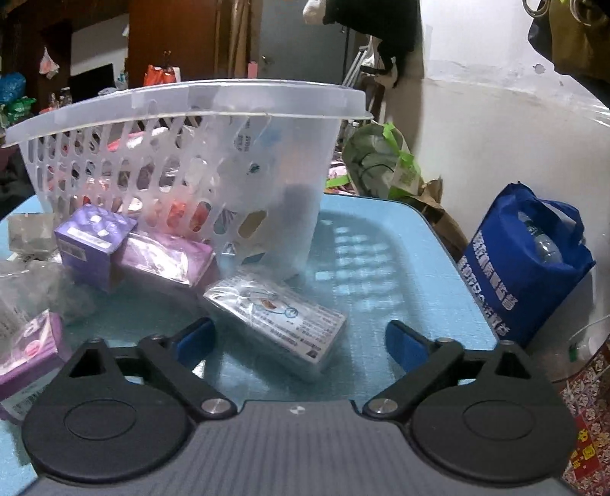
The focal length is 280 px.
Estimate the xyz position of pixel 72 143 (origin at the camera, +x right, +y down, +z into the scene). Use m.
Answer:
(-0.147, -0.072, 0.127)

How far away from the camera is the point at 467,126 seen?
687 mm

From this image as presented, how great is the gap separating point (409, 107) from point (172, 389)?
1.30 m

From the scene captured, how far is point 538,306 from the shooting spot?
356 mm

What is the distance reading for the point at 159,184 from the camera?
155 mm

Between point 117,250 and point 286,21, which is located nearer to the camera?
point 117,250

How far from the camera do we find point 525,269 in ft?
1.17

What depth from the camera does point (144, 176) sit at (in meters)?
0.15

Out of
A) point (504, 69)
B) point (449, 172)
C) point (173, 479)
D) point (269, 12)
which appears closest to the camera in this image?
point (173, 479)

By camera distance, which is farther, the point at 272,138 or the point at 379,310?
the point at 379,310

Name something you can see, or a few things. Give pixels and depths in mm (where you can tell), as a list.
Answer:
- blue tote bag [526, 267]: 355 mm
- clear-wrapped printed pack [278, 321]

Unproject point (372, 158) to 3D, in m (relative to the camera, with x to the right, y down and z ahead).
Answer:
(0.232, -0.319, 0.884)

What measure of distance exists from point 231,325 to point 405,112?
1.27 metres

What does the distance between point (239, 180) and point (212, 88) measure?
0.189 feet

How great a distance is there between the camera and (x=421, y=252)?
0.813 feet

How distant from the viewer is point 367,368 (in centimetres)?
14.6

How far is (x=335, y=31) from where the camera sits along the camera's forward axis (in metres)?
1.94

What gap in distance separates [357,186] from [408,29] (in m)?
0.75
